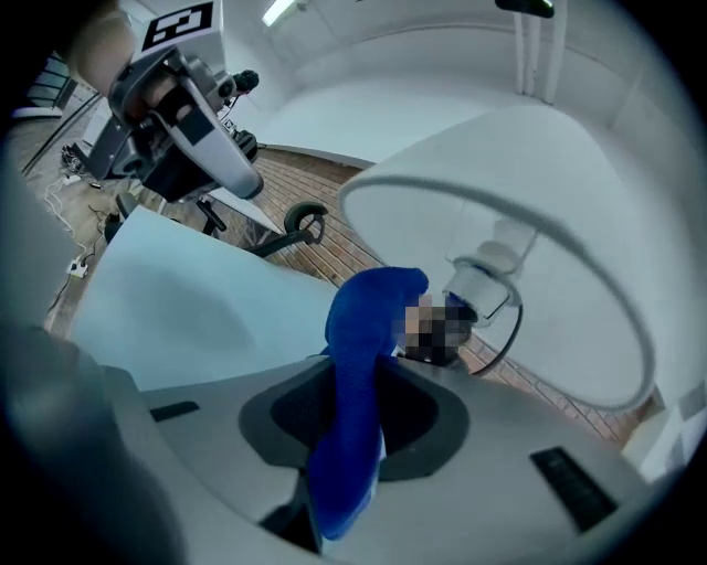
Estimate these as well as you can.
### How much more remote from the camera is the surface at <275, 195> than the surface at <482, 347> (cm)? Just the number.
86.3

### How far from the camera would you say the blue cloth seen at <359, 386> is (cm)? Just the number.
9.1

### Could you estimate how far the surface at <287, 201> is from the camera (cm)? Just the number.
131.0

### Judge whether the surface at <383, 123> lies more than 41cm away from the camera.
Yes

